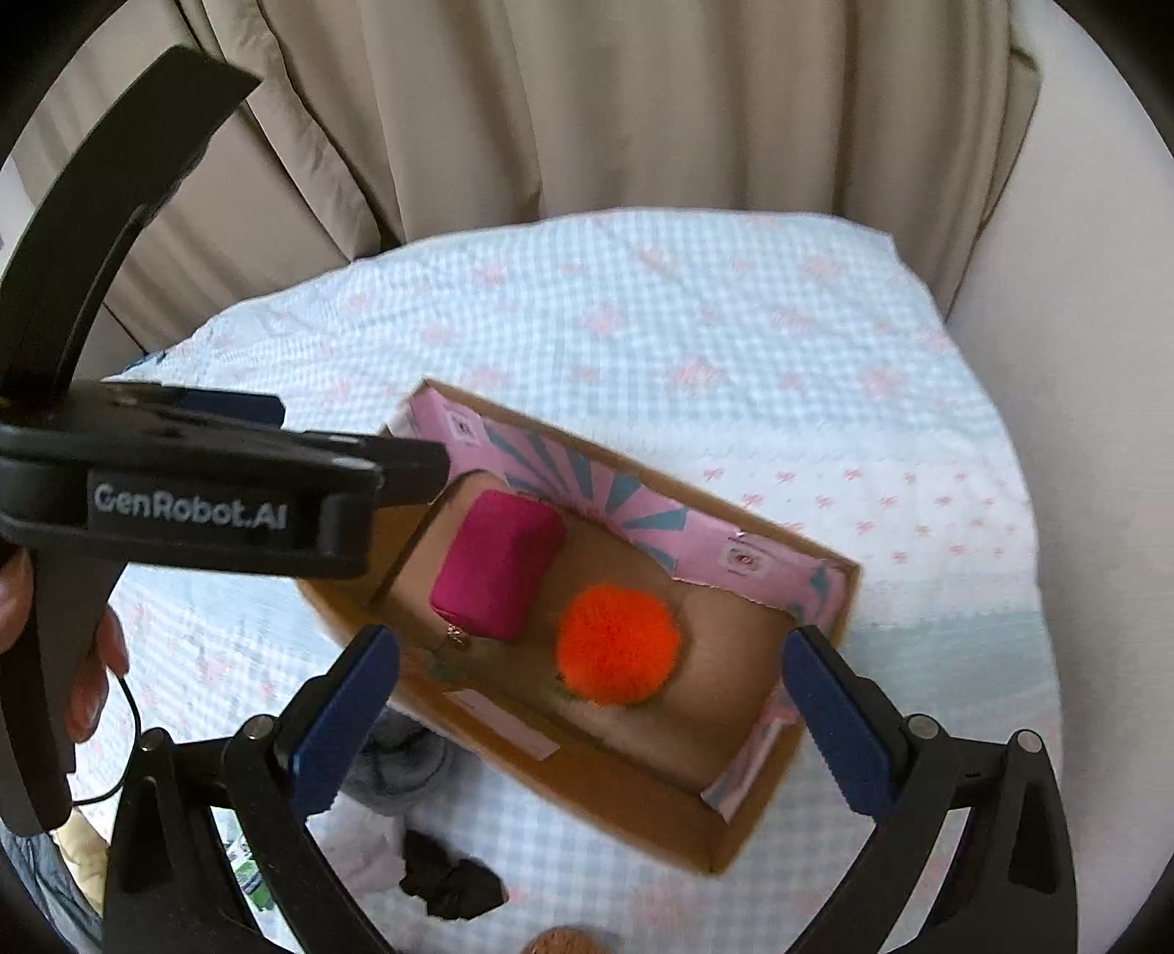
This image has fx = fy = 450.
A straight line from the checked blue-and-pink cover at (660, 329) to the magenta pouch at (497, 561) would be 27.6 cm long.
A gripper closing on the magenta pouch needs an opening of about 6.6 cm.
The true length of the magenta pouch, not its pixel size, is 9.8 cm.
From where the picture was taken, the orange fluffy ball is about 22.7 cm away.
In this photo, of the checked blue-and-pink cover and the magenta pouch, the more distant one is the checked blue-and-pink cover.
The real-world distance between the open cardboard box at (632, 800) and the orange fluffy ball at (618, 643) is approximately 8.4 cm.
